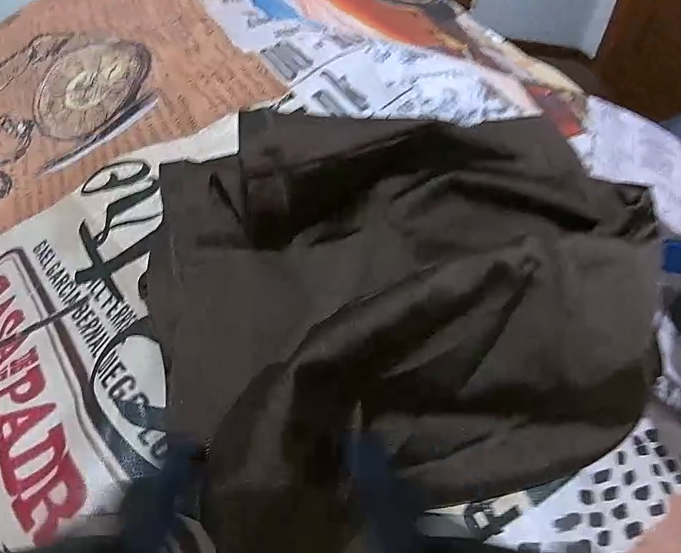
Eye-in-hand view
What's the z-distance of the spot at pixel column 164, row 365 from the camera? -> 16.2 centimetres
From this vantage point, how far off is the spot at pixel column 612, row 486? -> 14.5 centimetres
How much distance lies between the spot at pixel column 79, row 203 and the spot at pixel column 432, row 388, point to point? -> 28.0 centimetres
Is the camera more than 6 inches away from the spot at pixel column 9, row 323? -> yes
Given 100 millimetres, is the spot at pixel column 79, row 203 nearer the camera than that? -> no
